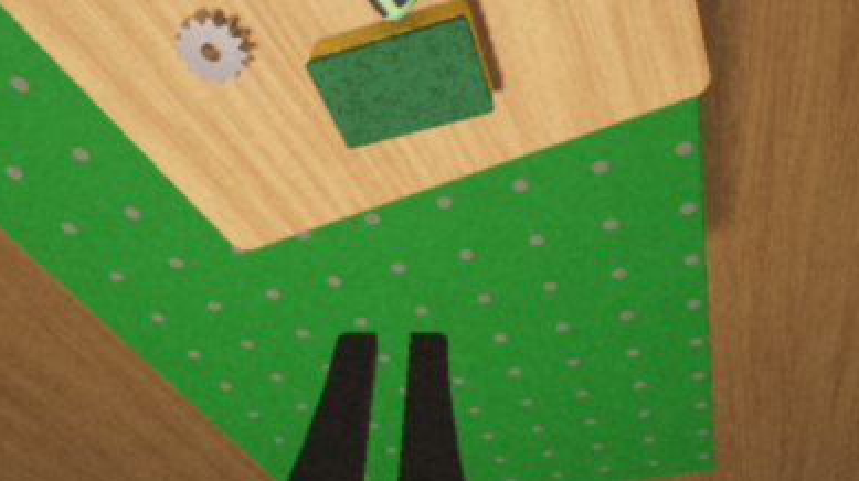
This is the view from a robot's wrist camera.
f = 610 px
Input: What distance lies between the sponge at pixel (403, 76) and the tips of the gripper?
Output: 0.247 m
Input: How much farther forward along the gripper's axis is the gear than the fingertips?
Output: 0.251 m
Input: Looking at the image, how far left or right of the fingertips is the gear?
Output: Left 0.119 m
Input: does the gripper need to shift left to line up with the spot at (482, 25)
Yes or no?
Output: No
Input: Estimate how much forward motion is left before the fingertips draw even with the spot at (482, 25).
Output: 0.264 m
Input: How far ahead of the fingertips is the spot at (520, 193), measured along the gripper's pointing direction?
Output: 0.269 m
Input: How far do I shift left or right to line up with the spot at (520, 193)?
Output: Right 0.057 m
